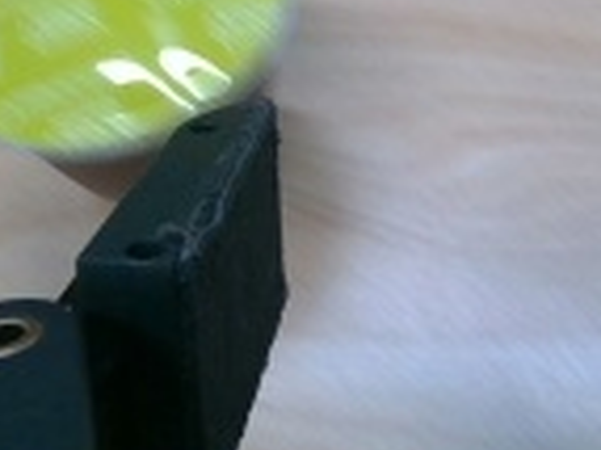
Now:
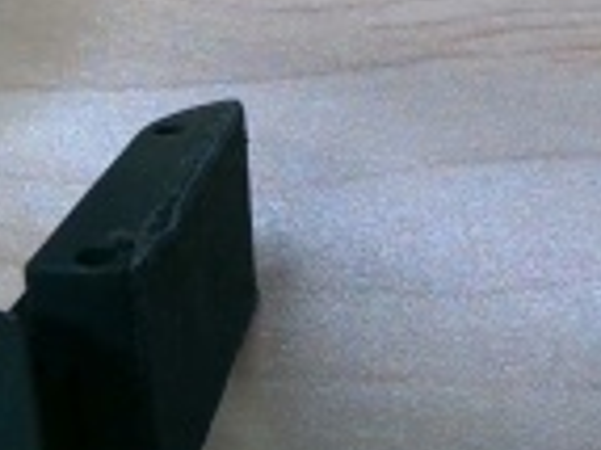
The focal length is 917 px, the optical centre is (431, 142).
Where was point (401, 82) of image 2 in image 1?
out of view
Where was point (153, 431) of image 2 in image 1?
on the gripper
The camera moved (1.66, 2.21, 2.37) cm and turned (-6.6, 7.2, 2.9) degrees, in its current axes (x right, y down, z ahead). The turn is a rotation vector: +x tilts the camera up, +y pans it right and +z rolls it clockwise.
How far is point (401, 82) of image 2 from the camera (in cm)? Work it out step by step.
Match in image 1: out of view, so can't triangulate
Depth ≈ 12.1 cm
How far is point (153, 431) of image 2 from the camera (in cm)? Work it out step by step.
Match in image 1: it moves with the camera, so can't triangulate
Depth ≈ 6.6 cm
